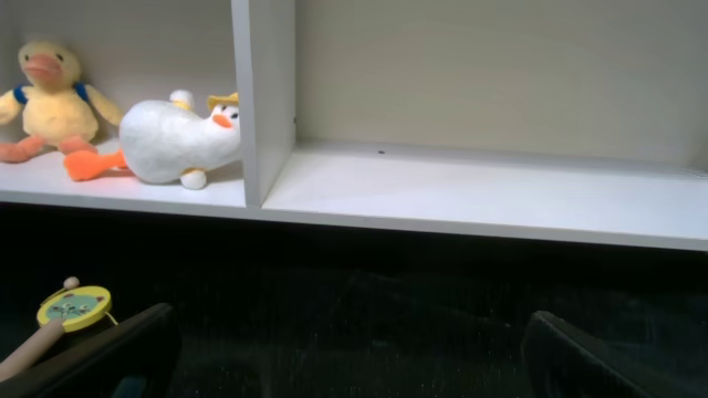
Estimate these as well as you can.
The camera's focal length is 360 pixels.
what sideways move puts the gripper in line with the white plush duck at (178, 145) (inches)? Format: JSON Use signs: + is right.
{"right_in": -6.1}
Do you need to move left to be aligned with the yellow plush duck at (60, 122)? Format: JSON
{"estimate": true}
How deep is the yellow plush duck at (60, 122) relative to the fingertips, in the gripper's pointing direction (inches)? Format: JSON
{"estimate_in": 11.6}
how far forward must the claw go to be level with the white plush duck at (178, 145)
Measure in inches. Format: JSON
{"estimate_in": 8.8}
